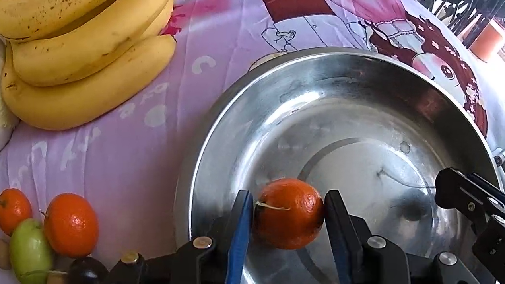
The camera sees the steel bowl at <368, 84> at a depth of 7.4 inches.
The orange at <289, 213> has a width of 1.3 inches.
